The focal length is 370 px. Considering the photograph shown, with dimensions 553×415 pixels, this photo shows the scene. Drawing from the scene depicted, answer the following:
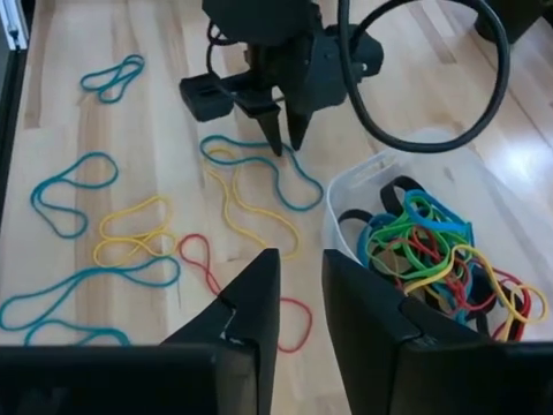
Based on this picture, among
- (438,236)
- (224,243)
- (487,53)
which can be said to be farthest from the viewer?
(487,53)

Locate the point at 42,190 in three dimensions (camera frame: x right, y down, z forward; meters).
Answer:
(-0.224, -0.016, 0.355)

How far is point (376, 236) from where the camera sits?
1.038 feet

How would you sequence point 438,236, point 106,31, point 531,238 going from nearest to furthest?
point 438,236
point 531,238
point 106,31

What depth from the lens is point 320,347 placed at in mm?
308

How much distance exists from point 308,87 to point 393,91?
0.226 metres

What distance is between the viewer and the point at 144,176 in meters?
0.373

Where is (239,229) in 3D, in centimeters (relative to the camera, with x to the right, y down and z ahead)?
(-3.5, 2.1, 35.2)

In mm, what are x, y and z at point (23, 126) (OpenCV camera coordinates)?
(-267, -86, 390)

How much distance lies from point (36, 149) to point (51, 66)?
122 millimetres

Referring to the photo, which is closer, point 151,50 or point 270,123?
point 270,123

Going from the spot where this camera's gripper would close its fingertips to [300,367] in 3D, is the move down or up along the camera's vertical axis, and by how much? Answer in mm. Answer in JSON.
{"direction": "down", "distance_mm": 109}

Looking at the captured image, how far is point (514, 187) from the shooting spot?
40.5 centimetres

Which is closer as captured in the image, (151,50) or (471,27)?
(151,50)

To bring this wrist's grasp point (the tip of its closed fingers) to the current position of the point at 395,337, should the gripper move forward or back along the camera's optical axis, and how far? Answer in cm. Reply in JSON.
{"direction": "back", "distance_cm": 4.6}

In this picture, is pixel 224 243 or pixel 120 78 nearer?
pixel 224 243

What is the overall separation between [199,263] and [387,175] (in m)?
0.213

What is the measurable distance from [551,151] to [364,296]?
0.474m

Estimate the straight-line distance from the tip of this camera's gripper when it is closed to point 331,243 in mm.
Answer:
244

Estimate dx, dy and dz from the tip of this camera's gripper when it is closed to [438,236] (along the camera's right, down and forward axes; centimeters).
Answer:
(12.2, 0.6, 19.6)

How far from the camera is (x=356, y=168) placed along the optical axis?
0.396m

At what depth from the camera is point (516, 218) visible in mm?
385

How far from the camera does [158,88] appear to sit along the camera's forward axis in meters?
0.432

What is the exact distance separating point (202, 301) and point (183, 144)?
16.9 centimetres

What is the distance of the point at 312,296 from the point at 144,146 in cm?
22.9

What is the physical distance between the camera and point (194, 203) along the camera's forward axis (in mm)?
363

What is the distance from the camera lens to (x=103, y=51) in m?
0.454
